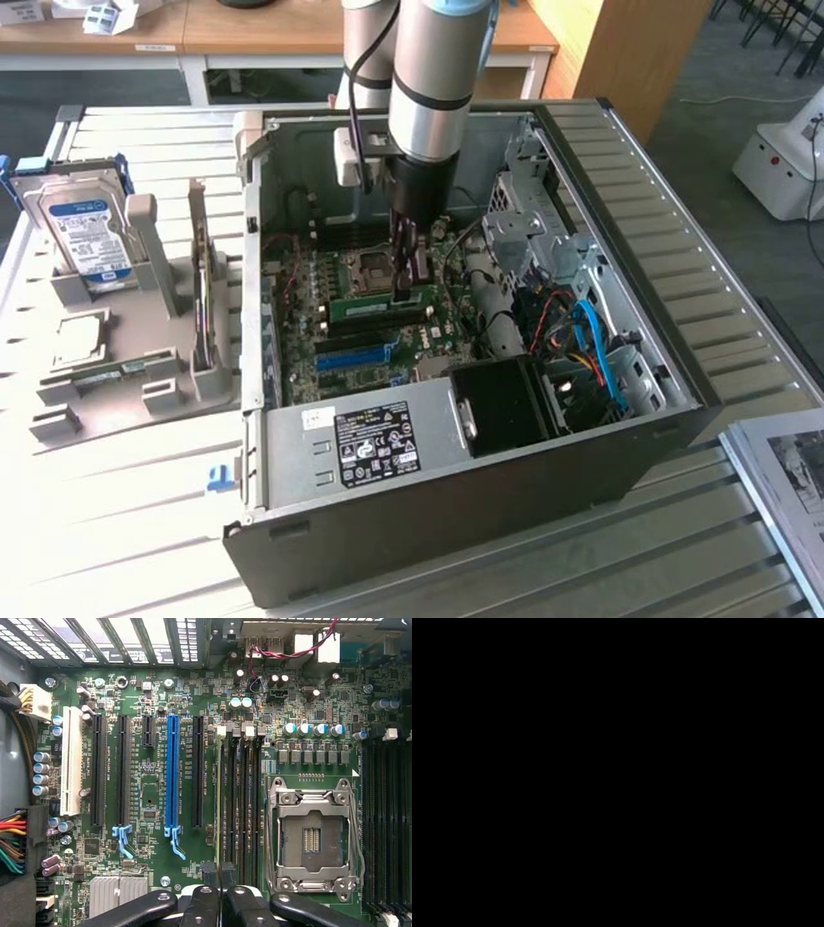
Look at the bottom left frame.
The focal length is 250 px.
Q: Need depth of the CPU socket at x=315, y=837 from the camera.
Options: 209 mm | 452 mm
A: 209 mm
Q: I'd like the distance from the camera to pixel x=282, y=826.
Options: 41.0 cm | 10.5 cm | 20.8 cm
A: 20.8 cm
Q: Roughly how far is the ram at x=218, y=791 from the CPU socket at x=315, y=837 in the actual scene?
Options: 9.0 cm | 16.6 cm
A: 9.0 cm
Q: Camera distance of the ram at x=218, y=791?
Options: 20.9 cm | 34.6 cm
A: 20.9 cm
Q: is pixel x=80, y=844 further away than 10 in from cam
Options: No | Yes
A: No
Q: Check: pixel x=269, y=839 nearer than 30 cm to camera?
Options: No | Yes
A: Yes
